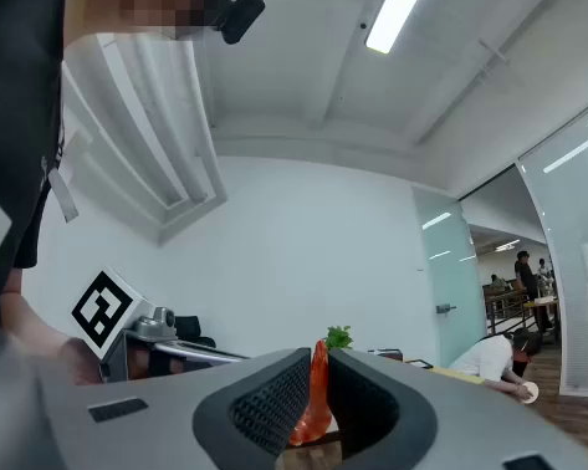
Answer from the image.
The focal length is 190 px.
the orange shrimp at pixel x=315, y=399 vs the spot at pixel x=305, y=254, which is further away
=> spot at pixel x=305, y=254
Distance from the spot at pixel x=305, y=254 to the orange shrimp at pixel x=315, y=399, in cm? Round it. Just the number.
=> 141
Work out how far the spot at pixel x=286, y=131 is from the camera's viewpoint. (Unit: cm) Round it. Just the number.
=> 217
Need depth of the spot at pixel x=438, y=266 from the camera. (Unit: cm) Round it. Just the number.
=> 151
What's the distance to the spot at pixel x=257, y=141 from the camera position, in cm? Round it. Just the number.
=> 209
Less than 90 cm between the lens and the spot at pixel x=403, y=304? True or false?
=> false
